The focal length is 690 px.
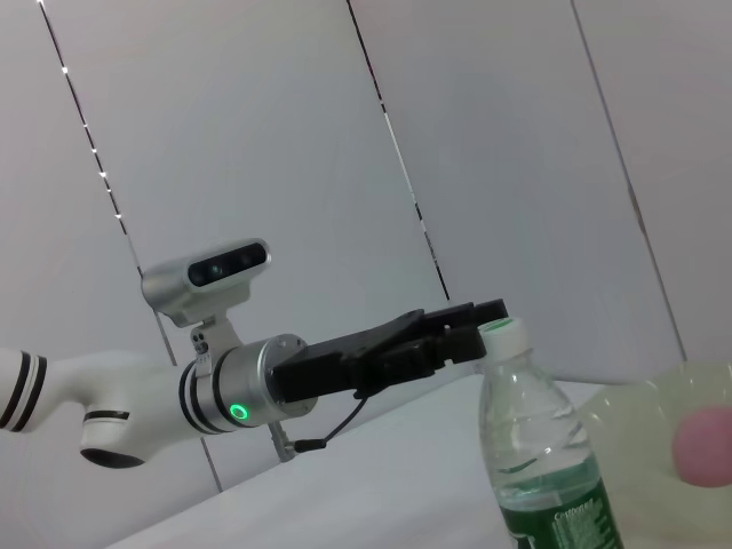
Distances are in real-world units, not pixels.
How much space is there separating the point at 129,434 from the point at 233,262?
0.15m

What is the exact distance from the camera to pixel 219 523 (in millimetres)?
787

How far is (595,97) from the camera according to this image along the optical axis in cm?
68.4

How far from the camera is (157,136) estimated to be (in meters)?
0.90

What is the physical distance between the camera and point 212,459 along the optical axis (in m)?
0.91

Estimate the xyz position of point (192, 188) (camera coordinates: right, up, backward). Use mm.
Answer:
(-239, 116, -916)

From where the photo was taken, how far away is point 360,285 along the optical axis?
3.288 feet

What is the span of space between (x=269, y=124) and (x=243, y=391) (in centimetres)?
57.0

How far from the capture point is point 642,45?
2.027 feet

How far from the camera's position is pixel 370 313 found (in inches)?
39.61

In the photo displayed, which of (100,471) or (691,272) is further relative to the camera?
(100,471)

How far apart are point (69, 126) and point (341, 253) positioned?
38.5cm

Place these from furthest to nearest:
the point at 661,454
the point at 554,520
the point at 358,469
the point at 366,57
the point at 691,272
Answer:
the point at 366,57
the point at 358,469
the point at 691,272
the point at 661,454
the point at 554,520

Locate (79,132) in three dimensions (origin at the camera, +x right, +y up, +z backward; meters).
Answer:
(-0.365, 0.179, -0.866)

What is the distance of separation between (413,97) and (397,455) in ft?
1.56

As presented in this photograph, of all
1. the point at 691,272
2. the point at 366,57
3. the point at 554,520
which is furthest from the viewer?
the point at 366,57

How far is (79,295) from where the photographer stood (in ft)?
2.81

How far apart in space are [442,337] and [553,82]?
0.43m

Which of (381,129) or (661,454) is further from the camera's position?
(381,129)

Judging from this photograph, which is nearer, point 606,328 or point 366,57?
point 606,328

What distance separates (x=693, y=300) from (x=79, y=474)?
2.359 ft

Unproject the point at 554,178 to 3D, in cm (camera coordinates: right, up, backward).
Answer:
(20.0, 10.8, -77.1)

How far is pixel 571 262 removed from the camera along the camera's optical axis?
0.79m
